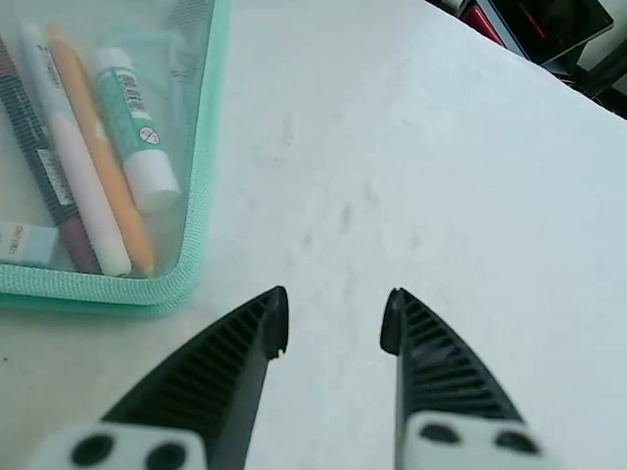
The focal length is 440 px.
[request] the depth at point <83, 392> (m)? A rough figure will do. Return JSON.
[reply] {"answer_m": 0.17}
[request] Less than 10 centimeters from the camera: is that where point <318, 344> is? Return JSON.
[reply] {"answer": false}
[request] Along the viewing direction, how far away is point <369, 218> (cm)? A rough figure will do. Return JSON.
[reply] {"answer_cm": 27}
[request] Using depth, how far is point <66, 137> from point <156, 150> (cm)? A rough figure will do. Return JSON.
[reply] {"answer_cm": 4}
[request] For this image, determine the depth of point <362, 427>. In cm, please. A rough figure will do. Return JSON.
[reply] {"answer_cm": 21}
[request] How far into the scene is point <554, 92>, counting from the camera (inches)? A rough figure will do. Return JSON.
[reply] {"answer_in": 17}
